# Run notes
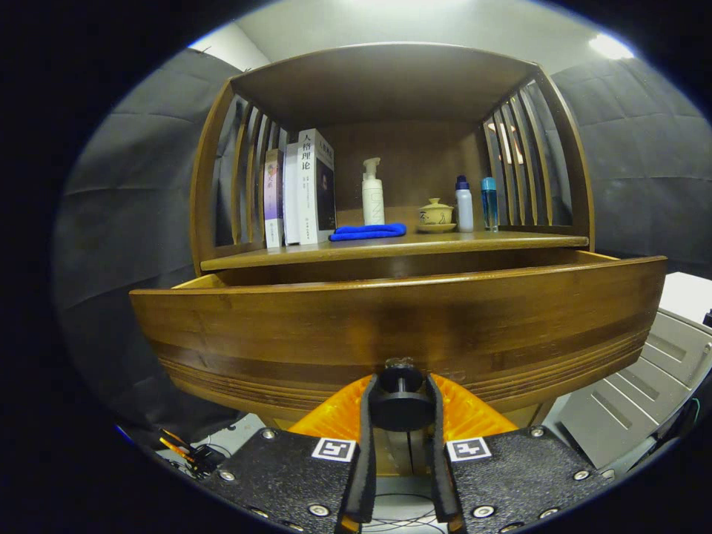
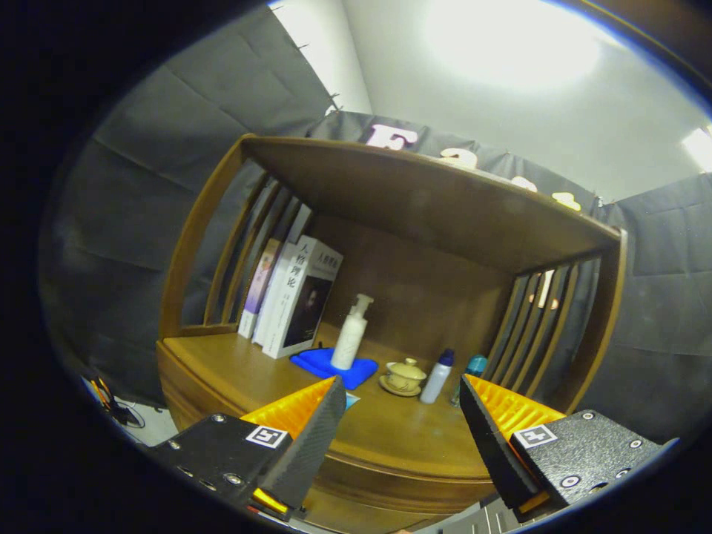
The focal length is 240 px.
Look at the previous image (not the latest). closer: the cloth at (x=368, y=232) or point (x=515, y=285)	Point (x=515, y=285).
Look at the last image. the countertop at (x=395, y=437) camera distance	247 mm.
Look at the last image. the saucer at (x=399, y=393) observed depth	395 mm.
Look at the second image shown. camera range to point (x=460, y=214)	335 mm.
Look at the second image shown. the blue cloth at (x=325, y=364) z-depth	429 mm.
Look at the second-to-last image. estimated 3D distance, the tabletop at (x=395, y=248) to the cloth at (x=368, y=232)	216 mm.
